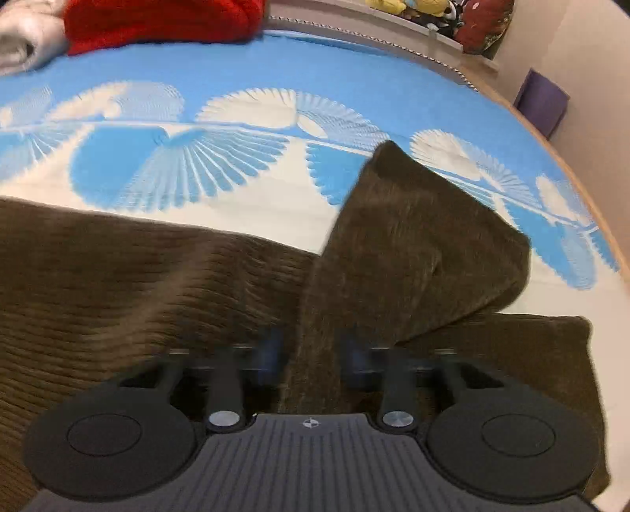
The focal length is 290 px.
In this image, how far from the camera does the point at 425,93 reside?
0.591 meters

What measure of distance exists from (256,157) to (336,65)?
1.494 ft

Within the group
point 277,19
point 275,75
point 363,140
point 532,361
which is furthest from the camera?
point 277,19

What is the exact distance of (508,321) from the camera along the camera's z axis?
0.756 feet

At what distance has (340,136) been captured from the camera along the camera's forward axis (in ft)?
1.189

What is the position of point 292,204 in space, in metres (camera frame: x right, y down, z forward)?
(-0.018, -0.055, 0.270)

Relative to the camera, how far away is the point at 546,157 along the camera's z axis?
1.802 feet

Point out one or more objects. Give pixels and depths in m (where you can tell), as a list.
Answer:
- pants (138, 275): 0.171 m
- red blanket (157, 19)

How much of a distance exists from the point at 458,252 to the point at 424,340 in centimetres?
11.8

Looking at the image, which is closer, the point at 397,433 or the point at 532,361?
the point at 397,433

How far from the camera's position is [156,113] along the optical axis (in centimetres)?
32.7

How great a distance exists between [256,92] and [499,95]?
0.935m

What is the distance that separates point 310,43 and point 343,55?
11.8 centimetres

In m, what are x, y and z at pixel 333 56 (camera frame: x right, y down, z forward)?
(0.055, -0.540, 0.624)

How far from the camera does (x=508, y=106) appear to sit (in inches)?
28.24

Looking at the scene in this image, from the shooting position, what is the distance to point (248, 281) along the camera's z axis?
0.166 m

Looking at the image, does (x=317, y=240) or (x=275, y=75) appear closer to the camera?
(x=317, y=240)

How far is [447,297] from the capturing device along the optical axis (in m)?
0.226
